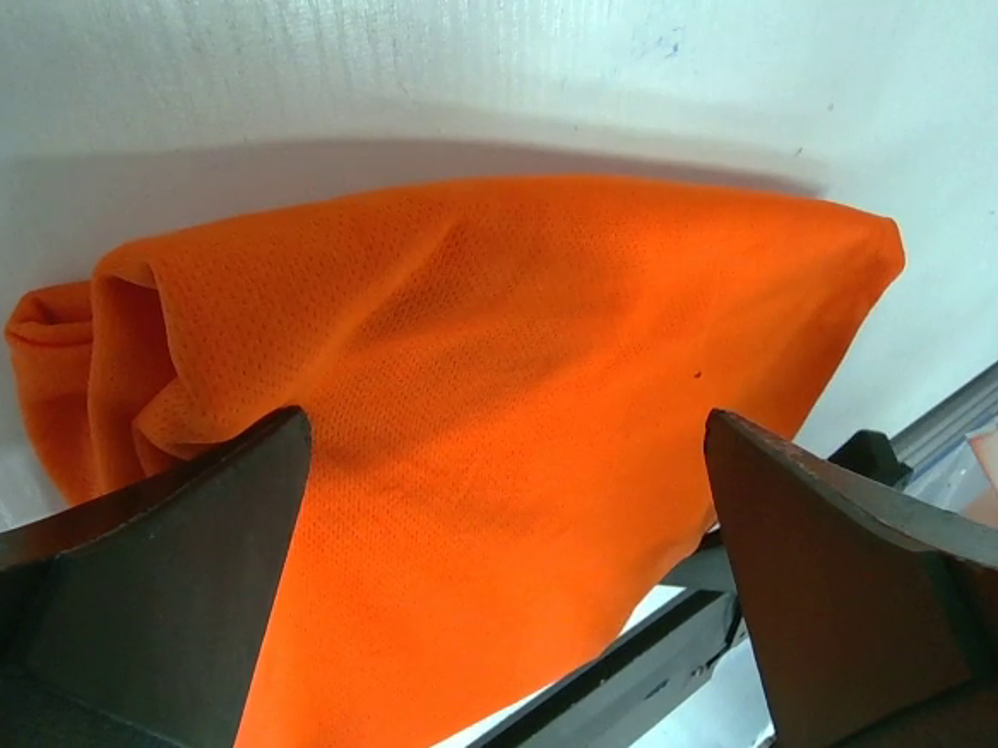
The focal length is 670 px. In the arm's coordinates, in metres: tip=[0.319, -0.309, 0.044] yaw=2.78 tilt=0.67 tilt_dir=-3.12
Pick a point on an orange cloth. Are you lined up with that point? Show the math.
Orange cloth: at (509, 355)
Spot straight below the gripper: (473, 396)
Offset right in the image ≈ 0.010 m
Offset up in the image ≈ 0.007 m
Image right, in the arm's axes = (cos(yaw), sin(yaw)) = (cos(2.78), sin(2.78)) = (-0.935, 0.354)
Image up, in the arm's axes = (-sin(yaw), cos(yaw)) = (-0.354, -0.935)
Move = offset right × image right + offset up × image up = 0.010 × (-0.935, 0.354) + 0.007 × (-0.354, -0.935) = (-0.012, -0.003) m
Goal = tip + move = (0.319, -0.309) + (-0.012, -0.003) = (0.307, -0.312) m
Length of the move = √((-0.012)² + (-0.003)²) = 0.012 m
Lined up (within 0.02 m)? 0.012 < 0.02, so yes
